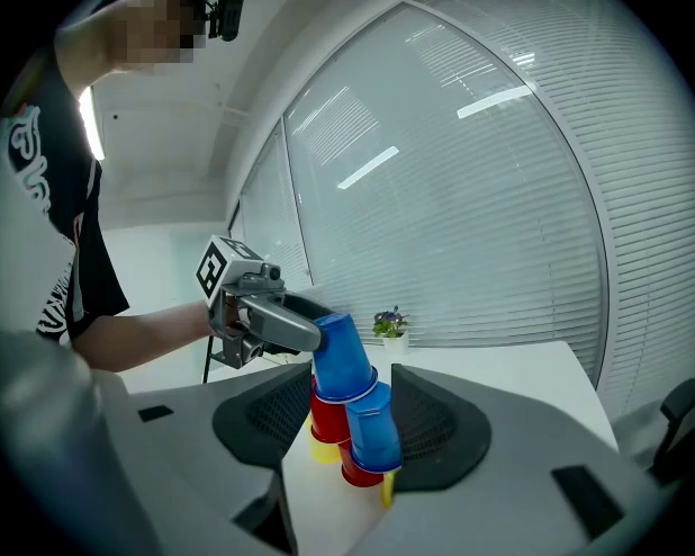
Prompt: depth from camera for point <477, 230>
Give it in inches. Roughly is fine. Number only.
Response: 15

Prompt: Is point <405, 234> nearer than 40 in to the camera or not? Reply YES or NO.
Response: YES

Prompt: Estimate how far from the lens point <424, 176> is. Give it in inches. Roughly is fine. Number only.
Response: 18

Prompt: distance from camera to point <396, 353>? Give it in inches. Roughly is fine. Number only.
Response: 19

Prompt: closer one? point <215, 207> / point <443, 163>
Response: point <443, 163>

Prompt: What's the camera's distance to point <474, 185>? Give it in inches. Roughly is fine. Number only.
Response: 14

Prompt: Say how far point <405, 234> is from point <477, 230>. Give it in inches. Roughly is fine. Number only.
Response: 9

